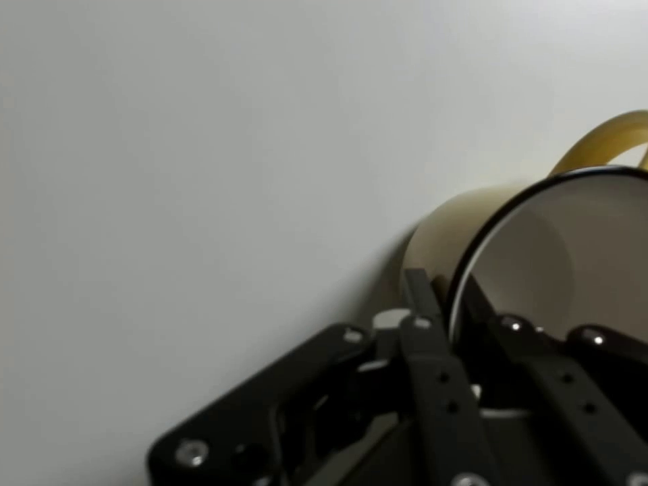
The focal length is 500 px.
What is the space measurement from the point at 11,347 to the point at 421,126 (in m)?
0.209

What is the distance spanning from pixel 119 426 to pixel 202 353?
0.052 meters

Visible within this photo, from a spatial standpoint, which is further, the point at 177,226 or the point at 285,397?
the point at 177,226

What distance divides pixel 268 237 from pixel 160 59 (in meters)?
0.088

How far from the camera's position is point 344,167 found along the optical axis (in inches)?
8.72

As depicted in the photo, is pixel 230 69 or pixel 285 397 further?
pixel 230 69

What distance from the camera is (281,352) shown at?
231mm

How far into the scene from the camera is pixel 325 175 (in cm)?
22.2

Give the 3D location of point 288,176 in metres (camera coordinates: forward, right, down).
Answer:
(0.222, -0.016, -0.030)

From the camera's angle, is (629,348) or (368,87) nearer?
(629,348)

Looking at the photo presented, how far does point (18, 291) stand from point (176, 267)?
0.229 feet

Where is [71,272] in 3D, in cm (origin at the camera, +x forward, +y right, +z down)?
(22.7, -11.2, 1.3)

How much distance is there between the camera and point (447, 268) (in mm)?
150

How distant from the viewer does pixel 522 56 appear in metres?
0.215

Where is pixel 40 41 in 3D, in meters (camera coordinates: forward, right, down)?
(0.215, -0.118, -0.084)

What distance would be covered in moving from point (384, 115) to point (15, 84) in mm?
157

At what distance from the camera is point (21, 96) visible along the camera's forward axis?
0.713 feet

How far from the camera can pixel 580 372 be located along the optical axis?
9.7 cm

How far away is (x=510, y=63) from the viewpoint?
21.6 cm

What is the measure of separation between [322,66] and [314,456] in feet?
0.537

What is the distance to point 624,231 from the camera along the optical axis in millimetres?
161
